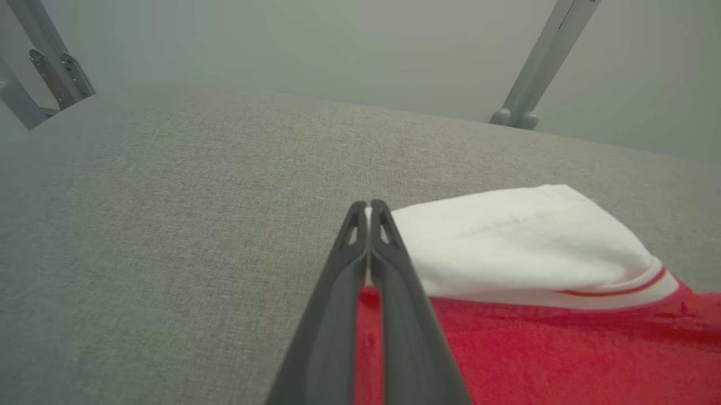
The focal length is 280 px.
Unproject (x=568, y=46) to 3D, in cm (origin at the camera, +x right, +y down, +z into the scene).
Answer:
(39.7, -28.1, 50.9)

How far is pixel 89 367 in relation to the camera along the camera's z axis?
4.64 inches

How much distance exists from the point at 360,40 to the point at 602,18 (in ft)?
1.44

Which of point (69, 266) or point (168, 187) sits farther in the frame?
point (168, 187)

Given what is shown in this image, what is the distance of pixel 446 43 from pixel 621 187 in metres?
0.40

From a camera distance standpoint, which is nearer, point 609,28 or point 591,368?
point 591,368

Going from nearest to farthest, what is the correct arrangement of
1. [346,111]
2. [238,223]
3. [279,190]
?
[238,223] < [279,190] < [346,111]

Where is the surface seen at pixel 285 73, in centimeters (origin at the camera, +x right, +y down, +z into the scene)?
(-15.9, -25.4, 57.8)

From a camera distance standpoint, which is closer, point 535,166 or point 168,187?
point 168,187

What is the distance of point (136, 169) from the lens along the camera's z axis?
201 millimetres

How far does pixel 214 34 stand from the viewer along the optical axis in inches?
20.76

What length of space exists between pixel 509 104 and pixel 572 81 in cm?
12.4

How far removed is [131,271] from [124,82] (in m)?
0.69

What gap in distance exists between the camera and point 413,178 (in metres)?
0.22

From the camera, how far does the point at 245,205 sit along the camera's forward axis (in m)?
0.19

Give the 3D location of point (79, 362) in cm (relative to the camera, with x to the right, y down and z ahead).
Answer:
(-13.1, 7.9, 11.8)

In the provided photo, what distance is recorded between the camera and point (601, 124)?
61.6 cm

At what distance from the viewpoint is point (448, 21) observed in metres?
0.49

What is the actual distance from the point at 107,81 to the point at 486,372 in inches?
34.64

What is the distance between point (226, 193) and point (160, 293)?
73mm

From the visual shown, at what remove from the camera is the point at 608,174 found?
0.27 metres

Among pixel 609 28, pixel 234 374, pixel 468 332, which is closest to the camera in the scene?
pixel 234 374

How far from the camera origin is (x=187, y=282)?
0.15 metres
